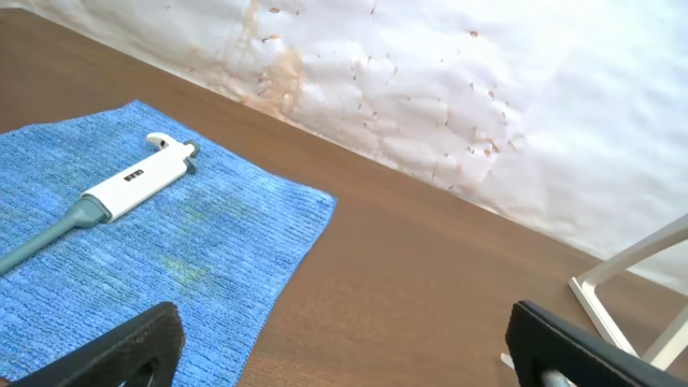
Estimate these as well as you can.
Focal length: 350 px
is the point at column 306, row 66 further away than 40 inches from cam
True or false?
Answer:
false
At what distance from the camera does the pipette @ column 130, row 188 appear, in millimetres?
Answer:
It's roughly 309 millimetres from the lens.
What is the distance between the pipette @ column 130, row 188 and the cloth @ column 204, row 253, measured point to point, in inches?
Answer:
~3.5 inches
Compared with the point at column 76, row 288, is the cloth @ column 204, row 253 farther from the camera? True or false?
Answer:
true
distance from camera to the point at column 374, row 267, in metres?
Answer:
I'd estimate 0.388 metres.
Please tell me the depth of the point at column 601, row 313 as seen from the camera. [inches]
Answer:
Approximately 18.5 inches.
